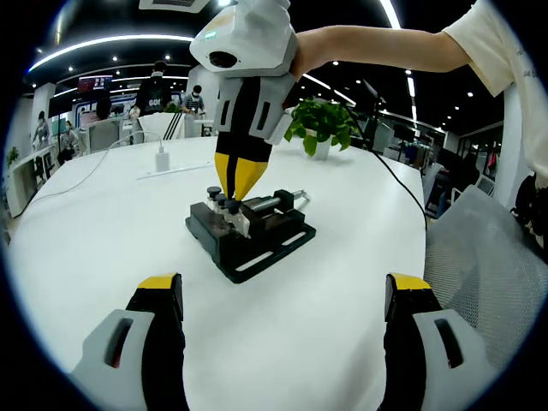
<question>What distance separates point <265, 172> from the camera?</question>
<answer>51.4 centimeters</answer>
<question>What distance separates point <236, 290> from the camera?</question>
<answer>15.9 centimeters</answer>
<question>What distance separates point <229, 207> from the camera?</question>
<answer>18.1 centimeters</answer>
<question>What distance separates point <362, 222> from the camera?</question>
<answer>32.3 centimeters</answer>
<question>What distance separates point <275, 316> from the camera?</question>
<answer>14.0 centimeters</answer>
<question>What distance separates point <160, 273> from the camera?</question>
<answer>15.2 centimeters</answer>
